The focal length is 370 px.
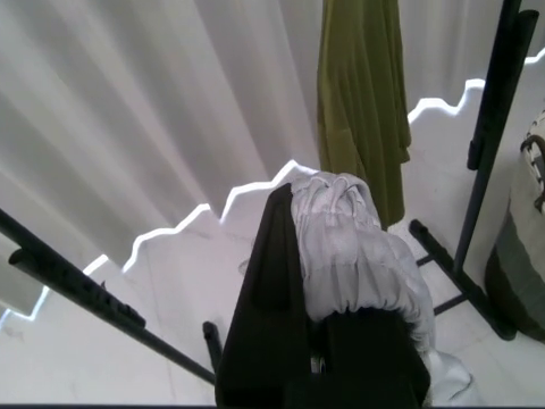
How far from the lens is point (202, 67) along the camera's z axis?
3.368 ft

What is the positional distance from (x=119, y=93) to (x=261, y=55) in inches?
16.20

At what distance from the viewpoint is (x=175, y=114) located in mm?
1094

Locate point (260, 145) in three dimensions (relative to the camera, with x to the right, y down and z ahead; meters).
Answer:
(-0.042, -0.202, 1.283)

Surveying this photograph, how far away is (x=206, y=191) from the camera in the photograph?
132.4cm

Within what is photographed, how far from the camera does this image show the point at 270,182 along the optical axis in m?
1.41

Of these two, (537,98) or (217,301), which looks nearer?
(217,301)

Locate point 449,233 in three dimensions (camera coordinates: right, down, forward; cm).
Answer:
(53.4, 8.8, 112.7)

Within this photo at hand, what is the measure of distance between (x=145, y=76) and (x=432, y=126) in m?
1.03

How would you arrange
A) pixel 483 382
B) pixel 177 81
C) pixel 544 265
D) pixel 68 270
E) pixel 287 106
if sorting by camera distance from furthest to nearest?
1. pixel 287 106
2. pixel 177 81
3. pixel 483 382
4. pixel 544 265
5. pixel 68 270

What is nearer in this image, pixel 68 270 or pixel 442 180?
pixel 68 270

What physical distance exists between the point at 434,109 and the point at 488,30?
308mm

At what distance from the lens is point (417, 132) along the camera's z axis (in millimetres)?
1396

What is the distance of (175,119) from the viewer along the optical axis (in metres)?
1.10

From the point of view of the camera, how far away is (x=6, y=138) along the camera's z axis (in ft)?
3.12

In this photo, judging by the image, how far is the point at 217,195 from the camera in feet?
4.47

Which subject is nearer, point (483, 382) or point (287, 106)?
point (483, 382)

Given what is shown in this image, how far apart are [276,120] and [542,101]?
97.5 cm

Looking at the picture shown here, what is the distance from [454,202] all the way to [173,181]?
0.93 meters

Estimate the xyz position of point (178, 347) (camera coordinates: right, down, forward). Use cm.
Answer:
(-28.5, 43.2, 111.2)

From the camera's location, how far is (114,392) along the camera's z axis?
107.9 cm

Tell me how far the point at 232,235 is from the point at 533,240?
0.90 m

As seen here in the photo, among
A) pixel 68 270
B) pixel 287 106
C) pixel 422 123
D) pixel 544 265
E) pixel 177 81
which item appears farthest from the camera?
pixel 422 123
